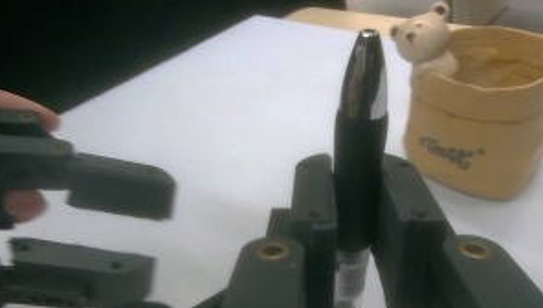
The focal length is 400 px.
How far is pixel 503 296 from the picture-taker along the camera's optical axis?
0.054 metres

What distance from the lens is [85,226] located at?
0.303 meters

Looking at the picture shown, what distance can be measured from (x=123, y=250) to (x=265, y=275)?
0.236 metres

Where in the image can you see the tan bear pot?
(485, 109)

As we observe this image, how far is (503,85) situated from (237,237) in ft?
0.625

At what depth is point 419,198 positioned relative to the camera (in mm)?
77

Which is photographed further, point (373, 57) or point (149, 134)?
point (149, 134)

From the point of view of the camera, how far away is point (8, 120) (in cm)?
17.2

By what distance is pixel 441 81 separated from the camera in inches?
7.68

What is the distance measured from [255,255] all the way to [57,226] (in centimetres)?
29.1

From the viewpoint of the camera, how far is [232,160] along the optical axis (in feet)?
1.063

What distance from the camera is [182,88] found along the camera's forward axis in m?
0.454

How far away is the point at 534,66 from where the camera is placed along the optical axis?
20.9 cm

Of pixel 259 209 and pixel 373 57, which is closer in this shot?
pixel 373 57

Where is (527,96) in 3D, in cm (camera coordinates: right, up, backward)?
(11.9, 2.7, -17.4)

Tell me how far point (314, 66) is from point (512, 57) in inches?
8.86

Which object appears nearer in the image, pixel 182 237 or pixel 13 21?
pixel 182 237

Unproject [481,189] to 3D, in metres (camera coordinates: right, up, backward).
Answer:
(0.120, -0.020, -0.215)
